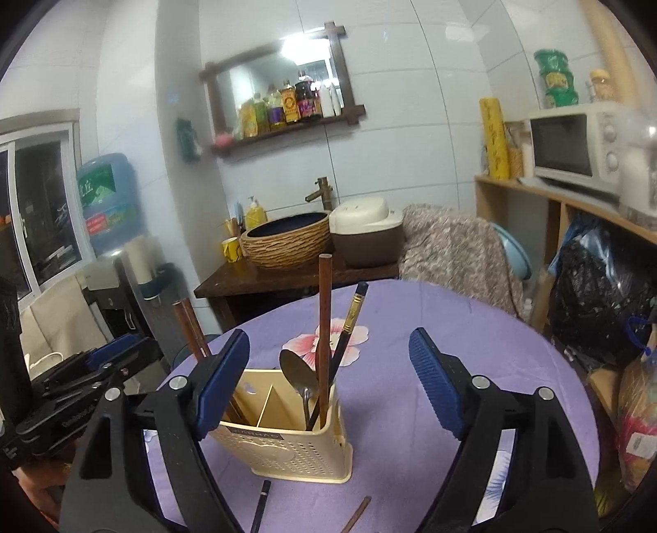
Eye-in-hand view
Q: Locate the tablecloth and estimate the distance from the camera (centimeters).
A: (451, 328), 42.8cm
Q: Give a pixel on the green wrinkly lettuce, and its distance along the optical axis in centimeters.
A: not in the image
